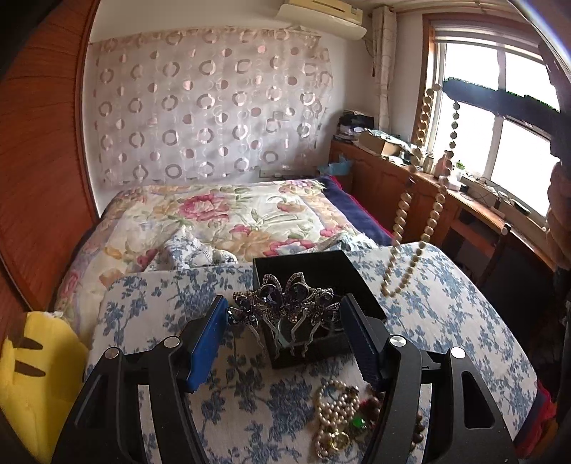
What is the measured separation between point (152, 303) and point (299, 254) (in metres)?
0.218

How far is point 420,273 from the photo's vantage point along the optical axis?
361mm

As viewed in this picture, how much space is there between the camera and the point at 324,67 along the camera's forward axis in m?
1.608

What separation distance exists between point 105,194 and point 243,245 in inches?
71.13

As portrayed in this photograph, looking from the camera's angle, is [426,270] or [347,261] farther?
[426,270]

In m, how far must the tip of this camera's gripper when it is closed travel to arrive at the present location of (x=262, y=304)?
0.020

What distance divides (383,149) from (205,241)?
1.514 metres

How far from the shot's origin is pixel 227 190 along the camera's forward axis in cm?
125.8

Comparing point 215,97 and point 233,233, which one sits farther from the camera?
point 215,97

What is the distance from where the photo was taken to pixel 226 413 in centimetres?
16.1

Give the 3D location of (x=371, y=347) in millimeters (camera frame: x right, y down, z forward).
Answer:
(33, 40, 73)

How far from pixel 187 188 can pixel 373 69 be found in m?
2.187

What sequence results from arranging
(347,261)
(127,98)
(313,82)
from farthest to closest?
1. (313,82)
2. (127,98)
3. (347,261)

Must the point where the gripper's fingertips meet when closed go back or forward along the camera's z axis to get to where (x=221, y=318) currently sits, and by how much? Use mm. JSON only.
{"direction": "back", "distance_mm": 28}

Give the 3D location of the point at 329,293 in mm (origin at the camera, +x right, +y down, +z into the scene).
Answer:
(24, 28, 117)

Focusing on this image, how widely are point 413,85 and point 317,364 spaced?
2263mm

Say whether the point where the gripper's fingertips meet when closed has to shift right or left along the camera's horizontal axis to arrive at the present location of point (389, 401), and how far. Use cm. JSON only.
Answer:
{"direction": "right", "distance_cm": 3.1}

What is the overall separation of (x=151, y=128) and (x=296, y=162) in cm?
144.1

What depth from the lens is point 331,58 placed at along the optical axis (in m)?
1.562

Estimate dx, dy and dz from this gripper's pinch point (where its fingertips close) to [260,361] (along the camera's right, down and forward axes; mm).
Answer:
(-27, 97, 87)

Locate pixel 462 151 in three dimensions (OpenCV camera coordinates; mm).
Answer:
(1475, -757, 1260)

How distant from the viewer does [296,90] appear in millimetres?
1687

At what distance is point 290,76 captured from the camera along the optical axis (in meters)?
1.588

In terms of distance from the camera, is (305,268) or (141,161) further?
(141,161)

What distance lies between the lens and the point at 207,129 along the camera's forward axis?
1.667 m

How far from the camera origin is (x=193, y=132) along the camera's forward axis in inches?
64.24

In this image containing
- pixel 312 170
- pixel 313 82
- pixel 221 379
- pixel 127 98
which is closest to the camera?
pixel 221 379
